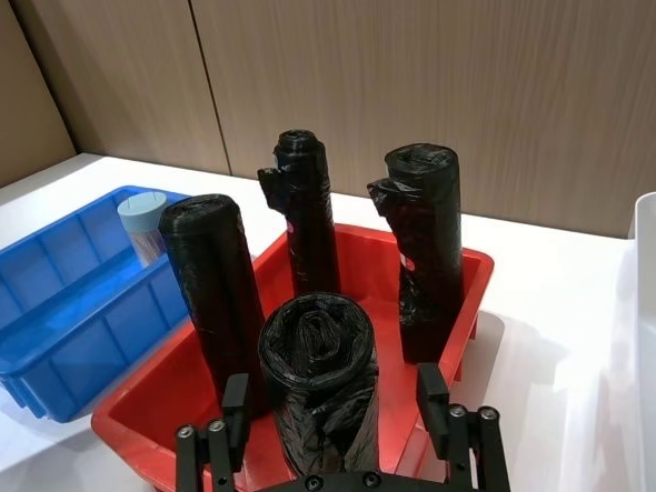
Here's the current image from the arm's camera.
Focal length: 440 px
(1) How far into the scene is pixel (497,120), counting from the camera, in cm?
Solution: approximately 45.3 cm
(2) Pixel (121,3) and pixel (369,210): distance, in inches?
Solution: approximately 18.0 in
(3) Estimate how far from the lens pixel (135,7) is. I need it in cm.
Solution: approximately 60.0 cm
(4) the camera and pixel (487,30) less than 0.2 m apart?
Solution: no
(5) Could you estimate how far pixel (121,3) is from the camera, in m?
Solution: approximately 0.608 m
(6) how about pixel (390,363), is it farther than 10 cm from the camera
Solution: yes
